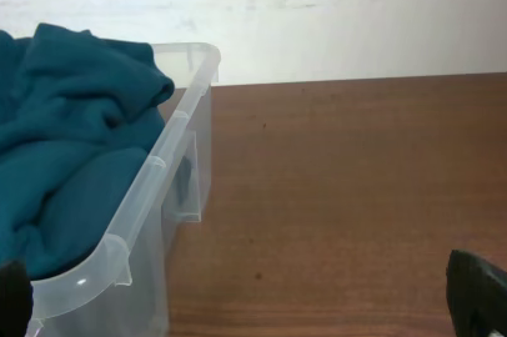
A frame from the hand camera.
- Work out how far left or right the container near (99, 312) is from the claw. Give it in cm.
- 5.5 cm left to line up with the container.
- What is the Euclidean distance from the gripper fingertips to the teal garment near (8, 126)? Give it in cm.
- Approximately 18.4 cm.
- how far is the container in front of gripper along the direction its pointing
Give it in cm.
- Around 5.7 cm forward.
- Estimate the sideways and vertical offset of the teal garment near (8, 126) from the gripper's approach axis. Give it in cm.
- It's 12.2 cm left and 2.1 cm down.
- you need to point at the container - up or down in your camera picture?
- Nudge it down.
